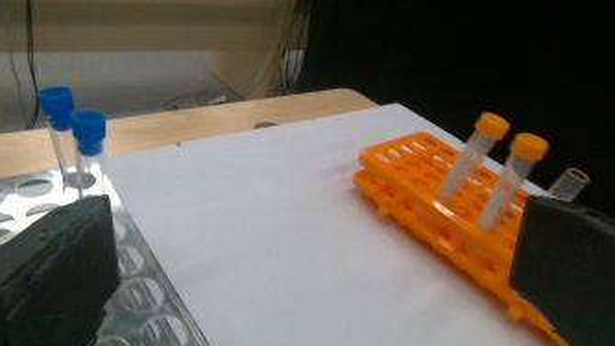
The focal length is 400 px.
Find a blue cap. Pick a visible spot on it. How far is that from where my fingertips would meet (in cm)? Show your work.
Where the fingertips would meet: at (306, 208), depth ≈ 11.2 cm
Blue cap: at (54, 97), depth ≈ 20.1 cm
Forward = object depth - fingertip depth = 20.1 - 11.2 = 8.9 cm
Right of the fingertips ≈ -11.9 cm
Down from the fingertips ≈ -5.5 cm
Distance = √(forward² + right² + down²) = √(8.9² + (-11.9)² + (-5.5)²) = 15.8 cm
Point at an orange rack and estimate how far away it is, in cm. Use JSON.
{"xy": [405, 163], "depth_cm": 39.3}
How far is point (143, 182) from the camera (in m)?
0.361
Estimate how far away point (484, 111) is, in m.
1.138
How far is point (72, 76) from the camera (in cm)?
196.0
